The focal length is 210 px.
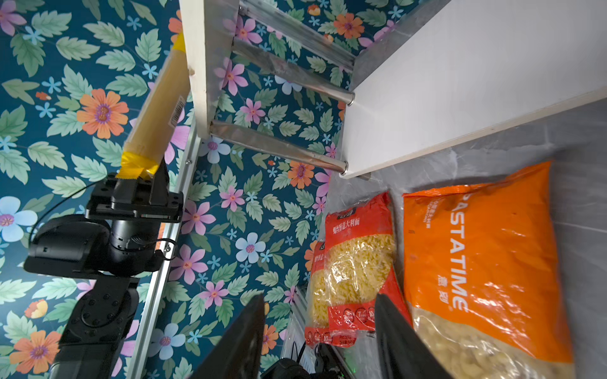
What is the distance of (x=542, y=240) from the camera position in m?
0.186

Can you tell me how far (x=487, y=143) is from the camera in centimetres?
27.9

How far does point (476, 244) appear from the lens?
21.9 centimetres

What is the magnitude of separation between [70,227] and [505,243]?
52.3cm

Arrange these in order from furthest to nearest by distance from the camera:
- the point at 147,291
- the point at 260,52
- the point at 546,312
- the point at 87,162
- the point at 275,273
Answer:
the point at 275,273 → the point at 147,291 → the point at 87,162 → the point at 260,52 → the point at 546,312

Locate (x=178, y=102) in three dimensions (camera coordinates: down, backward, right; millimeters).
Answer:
(-96, -268, -177)

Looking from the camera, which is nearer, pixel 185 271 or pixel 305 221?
pixel 185 271

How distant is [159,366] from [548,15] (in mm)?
938

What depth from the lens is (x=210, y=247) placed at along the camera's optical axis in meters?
0.599

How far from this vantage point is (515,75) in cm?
20.9

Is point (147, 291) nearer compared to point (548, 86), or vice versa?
point (548, 86)

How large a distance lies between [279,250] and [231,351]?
651 mm

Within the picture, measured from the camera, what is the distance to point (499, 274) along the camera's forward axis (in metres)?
0.200

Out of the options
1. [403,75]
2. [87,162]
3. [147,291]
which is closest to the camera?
[403,75]

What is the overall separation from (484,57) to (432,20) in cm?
13.0

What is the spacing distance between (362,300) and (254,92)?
1.905 feet

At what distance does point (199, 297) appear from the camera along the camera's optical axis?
0.592m

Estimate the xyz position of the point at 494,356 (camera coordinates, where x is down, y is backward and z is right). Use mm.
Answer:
(159, -205, 170)

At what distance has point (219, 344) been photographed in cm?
6.7

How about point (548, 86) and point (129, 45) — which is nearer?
point (548, 86)

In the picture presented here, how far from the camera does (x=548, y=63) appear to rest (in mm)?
188

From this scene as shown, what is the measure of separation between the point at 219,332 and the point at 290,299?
22.1 centimetres

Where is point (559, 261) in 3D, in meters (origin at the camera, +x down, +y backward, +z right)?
(0.070, -0.201, 0.229)
